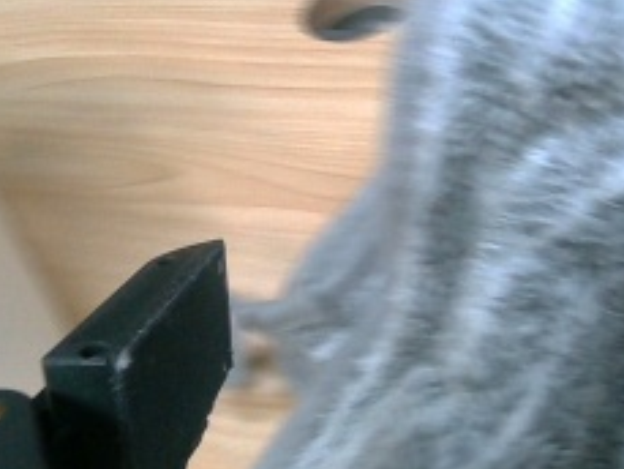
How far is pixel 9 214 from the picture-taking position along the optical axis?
251 mm

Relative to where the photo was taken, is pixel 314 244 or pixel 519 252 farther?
pixel 314 244

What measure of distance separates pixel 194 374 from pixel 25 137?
0.750 feet

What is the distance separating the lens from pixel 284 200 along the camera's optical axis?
8.27 inches

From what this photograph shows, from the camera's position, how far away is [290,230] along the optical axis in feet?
0.659

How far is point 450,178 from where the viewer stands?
0.296 ft

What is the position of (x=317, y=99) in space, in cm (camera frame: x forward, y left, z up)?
(23.7, -0.3, 5.3)

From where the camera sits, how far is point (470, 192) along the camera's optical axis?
9.0 centimetres

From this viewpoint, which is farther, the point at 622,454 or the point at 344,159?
the point at 344,159

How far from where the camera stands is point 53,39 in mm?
328

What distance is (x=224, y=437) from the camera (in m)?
0.164

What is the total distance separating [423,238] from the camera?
9.2 cm

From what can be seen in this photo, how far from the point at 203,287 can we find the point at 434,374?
38 millimetres

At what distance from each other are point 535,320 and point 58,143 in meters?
0.238

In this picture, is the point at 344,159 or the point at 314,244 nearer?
the point at 314,244

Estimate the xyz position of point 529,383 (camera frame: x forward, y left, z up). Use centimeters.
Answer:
(8.7, -3.4, -2.3)

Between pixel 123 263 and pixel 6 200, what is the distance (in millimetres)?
75
